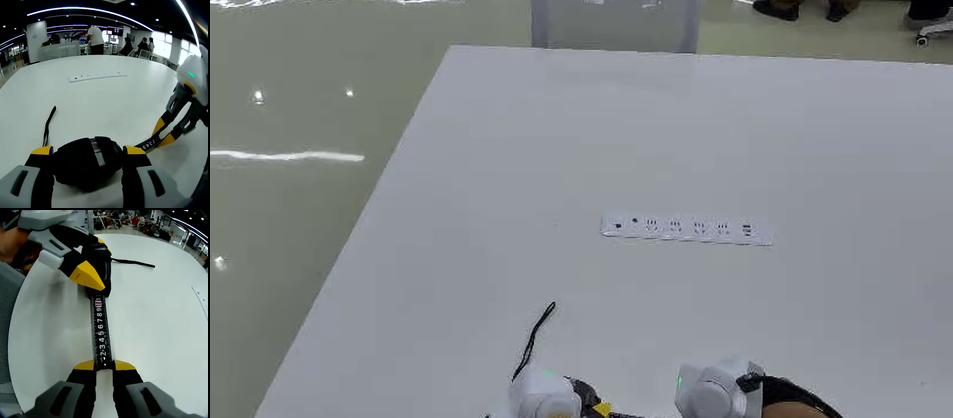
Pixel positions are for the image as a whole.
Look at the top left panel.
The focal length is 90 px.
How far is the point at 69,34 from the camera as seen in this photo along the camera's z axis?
177.40 inches

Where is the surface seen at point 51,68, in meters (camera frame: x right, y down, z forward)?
(-0.330, -0.237, 0.488)

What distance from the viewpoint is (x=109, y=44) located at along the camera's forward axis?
321.3cm

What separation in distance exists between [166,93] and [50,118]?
487 mm

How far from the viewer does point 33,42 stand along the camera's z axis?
3042mm

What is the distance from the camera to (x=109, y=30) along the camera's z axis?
2849 mm

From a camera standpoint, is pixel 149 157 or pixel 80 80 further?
pixel 80 80

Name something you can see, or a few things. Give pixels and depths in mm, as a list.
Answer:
- black tape measure [86, 164]: 69 mm

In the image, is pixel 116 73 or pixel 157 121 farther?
pixel 116 73

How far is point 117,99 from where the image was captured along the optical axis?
28.0 cm

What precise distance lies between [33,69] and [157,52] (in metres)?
6.411

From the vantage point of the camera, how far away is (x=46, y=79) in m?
0.355

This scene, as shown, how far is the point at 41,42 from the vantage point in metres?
3.381

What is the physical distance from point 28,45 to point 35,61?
112.3 centimetres

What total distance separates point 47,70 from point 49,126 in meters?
0.444

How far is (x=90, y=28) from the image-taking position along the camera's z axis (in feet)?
6.928

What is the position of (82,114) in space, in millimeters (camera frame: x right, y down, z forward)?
(-51, 25, 216)

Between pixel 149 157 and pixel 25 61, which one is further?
pixel 25 61
